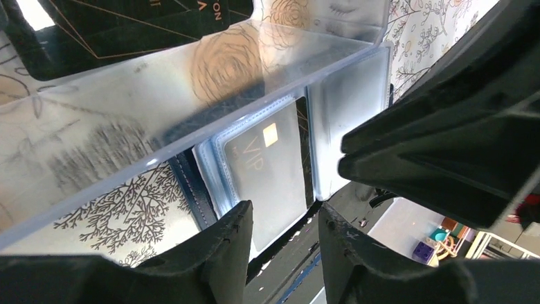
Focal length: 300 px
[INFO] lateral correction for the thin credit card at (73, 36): left
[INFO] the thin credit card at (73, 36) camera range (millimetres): 82
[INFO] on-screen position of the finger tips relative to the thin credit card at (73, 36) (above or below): below
